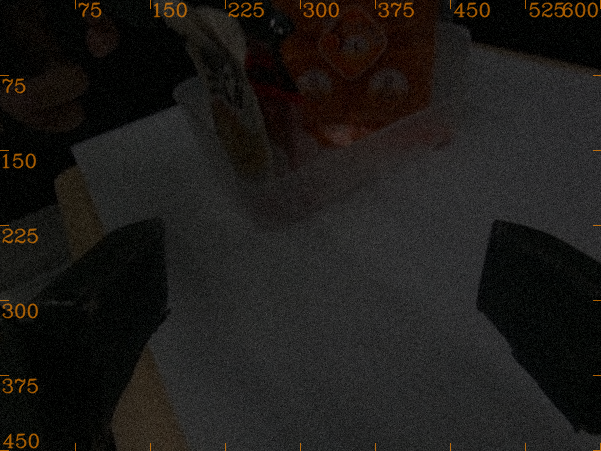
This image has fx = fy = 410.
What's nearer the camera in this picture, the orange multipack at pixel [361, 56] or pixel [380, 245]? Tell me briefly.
Pixel [380, 245], I think.
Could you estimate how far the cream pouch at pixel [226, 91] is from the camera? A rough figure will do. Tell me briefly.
About 290 mm from the camera.
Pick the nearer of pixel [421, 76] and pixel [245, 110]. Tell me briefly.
Pixel [245, 110], I think.
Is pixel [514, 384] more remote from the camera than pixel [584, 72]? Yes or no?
no
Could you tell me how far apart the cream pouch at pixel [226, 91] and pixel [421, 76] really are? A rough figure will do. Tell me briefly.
Around 190 mm.
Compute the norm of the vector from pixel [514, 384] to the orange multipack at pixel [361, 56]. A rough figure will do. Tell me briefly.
~286 mm
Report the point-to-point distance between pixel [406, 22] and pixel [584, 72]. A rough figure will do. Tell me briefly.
Around 233 mm, point to point.
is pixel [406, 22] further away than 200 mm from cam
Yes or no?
yes
